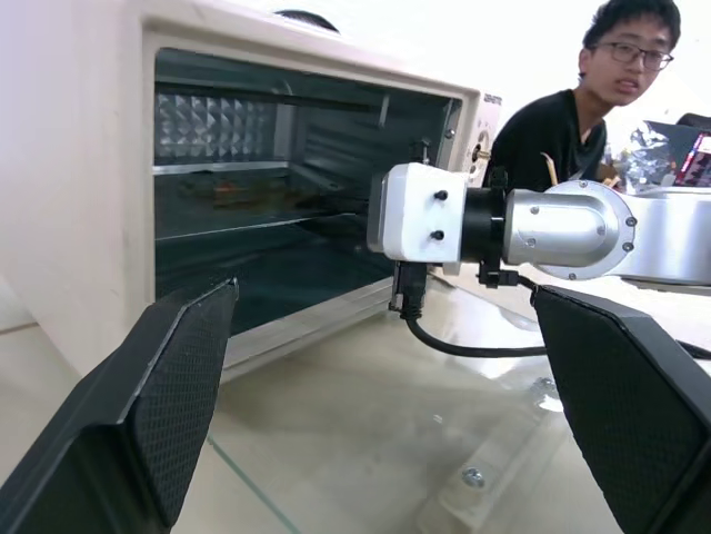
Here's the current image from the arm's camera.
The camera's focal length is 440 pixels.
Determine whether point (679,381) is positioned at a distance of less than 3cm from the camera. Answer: No.
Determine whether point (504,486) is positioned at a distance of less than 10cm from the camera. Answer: No.
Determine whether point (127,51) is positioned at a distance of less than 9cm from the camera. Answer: No.
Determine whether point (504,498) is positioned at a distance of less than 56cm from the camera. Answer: Yes.
